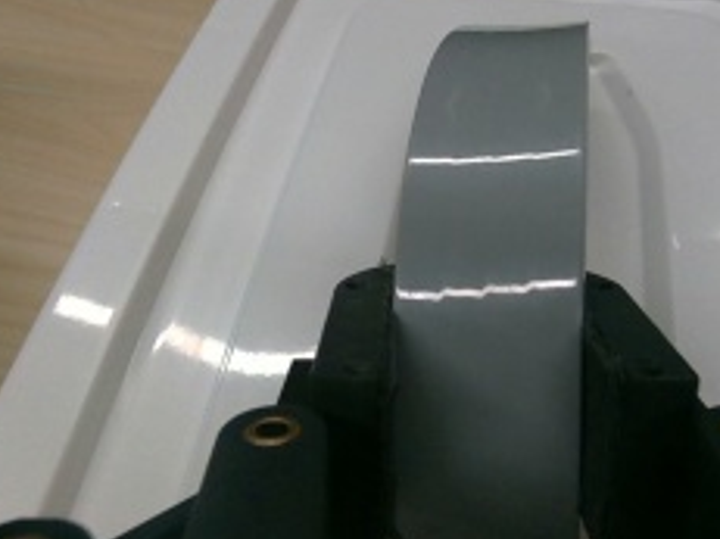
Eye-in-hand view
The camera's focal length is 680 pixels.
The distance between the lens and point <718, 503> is 2.4in.
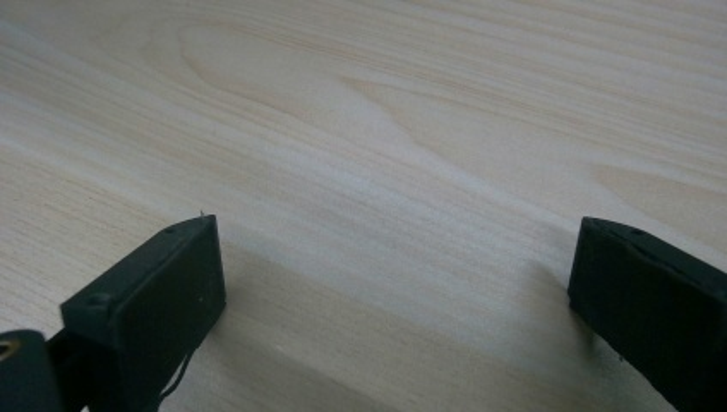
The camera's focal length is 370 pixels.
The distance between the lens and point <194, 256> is 2.8in.
